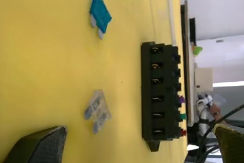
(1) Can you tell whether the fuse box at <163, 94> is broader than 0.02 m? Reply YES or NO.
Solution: YES
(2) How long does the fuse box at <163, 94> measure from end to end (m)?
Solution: 0.093 m
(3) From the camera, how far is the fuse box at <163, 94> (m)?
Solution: 0.212 m
